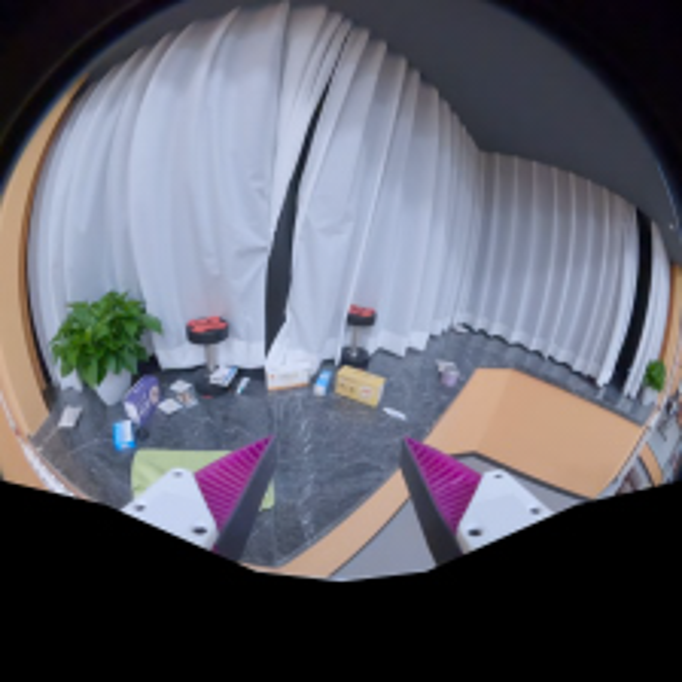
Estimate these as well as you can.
the surface at (385, 412) to the surface at (302, 427) dist (m)	0.3
the surface at (385, 412) depth from viewpoint (m)	1.0
the surface at (324, 385) depth value (m)	1.0
